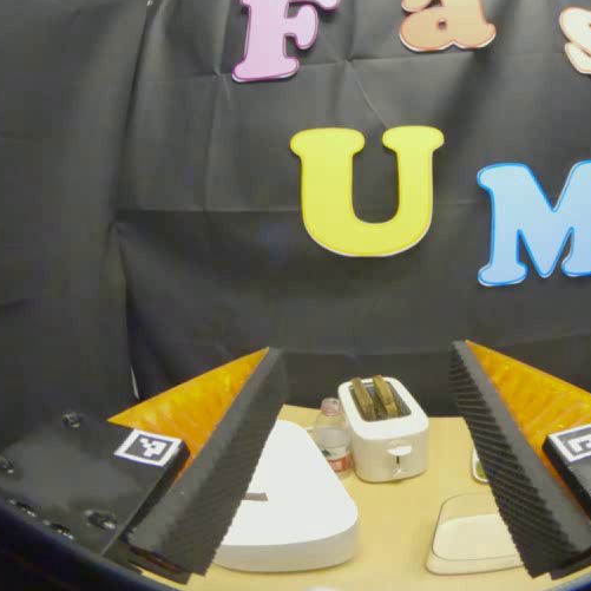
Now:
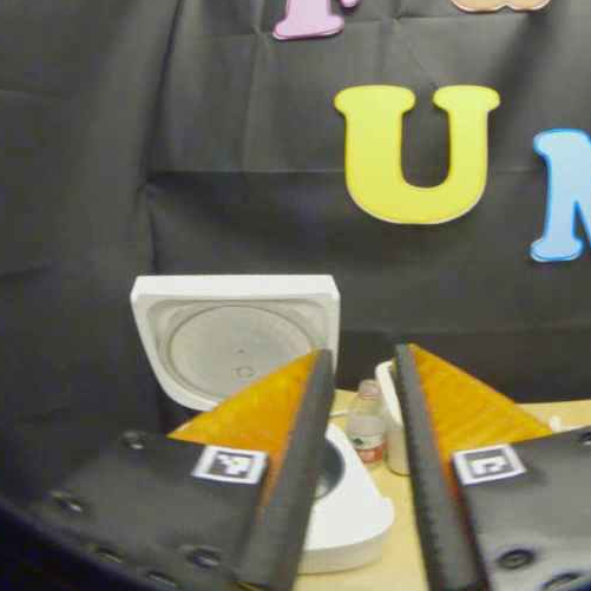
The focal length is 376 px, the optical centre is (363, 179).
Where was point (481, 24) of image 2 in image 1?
[429, 63]
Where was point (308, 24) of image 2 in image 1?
[265, 66]
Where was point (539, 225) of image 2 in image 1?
[485, 253]
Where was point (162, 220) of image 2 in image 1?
[132, 255]
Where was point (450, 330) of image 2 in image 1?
[407, 352]
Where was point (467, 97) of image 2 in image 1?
[414, 137]
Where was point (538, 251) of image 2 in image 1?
[485, 277]
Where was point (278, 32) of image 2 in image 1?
[237, 74]
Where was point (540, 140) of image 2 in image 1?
[484, 175]
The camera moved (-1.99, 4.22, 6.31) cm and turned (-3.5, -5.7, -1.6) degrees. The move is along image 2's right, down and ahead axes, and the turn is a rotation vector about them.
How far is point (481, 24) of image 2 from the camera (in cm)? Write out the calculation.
Match in image 1: (429, 63)
Lens distortion: too large to triangulate
Estimated depth: about 82.4 cm
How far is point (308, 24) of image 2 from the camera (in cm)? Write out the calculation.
Match in image 1: (265, 66)
Lens distortion: too large to triangulate
Estimated depth: about 91.2 cm
